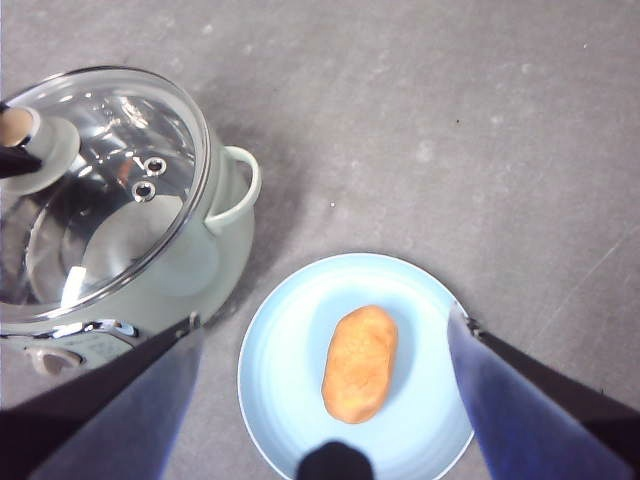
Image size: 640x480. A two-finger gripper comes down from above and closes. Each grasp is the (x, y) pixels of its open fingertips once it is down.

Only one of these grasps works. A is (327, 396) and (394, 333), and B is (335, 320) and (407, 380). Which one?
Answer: B

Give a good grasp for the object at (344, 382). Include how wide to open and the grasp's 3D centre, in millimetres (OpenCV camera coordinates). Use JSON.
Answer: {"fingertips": [[318, 355], [407, 373]], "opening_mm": 73, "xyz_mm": [27, 101, 363]}

